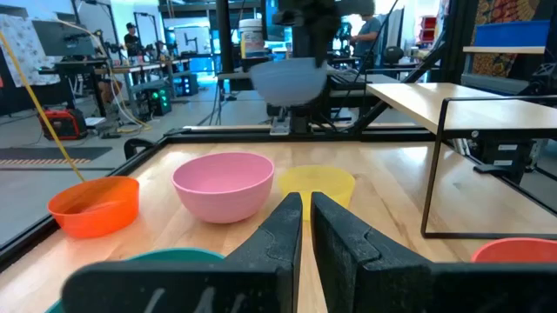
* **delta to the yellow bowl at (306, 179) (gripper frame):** 1.3 inches right, 5.5 inches down, 13.6 inches forward
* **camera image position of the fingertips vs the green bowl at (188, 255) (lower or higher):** higher
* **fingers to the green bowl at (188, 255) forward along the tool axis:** 4.3 inches
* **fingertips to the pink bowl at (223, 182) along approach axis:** 13.2 inches
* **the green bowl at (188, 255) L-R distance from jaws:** 3.6 inches left
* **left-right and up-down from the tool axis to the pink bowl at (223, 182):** 4.2 inches left, 5.6 inches down
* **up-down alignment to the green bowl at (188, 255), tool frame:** 4.3 inches down
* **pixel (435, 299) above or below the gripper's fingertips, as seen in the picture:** below
